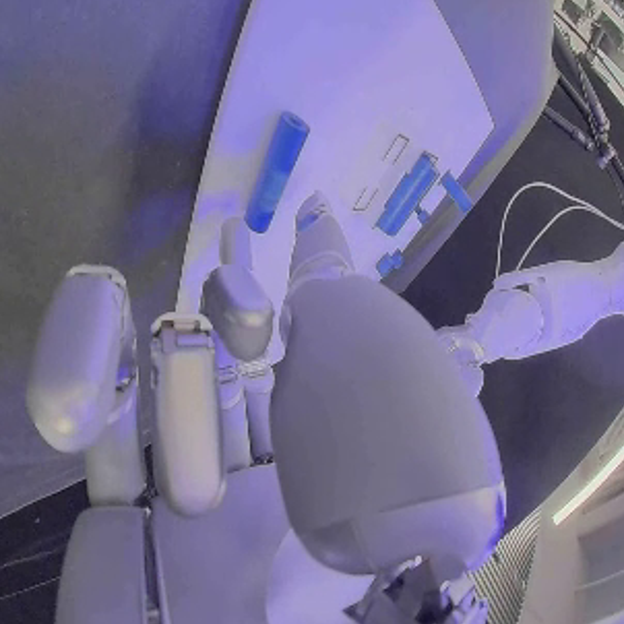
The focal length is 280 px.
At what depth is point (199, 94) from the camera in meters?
0.084

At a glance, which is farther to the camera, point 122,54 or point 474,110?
point 474,110

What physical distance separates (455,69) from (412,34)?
77 mm

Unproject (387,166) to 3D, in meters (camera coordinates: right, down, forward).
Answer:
(0.054, -0.082, 0.184)

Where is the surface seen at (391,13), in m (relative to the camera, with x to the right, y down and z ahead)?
(0.039, -0.112, 0.099)

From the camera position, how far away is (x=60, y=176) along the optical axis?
0.214 ft

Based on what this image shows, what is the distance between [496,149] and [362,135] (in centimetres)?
44.4

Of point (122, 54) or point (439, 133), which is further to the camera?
point (439, 133)

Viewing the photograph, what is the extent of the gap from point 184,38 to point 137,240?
0.075 meters

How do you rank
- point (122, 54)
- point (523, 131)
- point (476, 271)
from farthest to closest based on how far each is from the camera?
point (476, 271) > point (523, 131) > point (122, 54)

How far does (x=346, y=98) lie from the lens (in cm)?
12.4

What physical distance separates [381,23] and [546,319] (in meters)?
0.430

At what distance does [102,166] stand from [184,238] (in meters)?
0.057

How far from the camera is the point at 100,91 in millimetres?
58

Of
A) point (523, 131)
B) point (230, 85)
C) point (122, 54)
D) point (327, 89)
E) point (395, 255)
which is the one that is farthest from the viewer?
point (523, 131)

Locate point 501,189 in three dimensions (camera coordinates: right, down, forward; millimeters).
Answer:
(525, -264, 639)

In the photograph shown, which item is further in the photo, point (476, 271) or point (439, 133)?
point (476, 271)

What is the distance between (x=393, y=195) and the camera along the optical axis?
0.207 m

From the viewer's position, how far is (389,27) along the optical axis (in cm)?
10.5

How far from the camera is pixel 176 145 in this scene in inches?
3.63

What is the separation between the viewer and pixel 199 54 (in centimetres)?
7.2

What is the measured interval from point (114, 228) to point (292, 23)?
97mm

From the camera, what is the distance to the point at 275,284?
21.8 centimetres
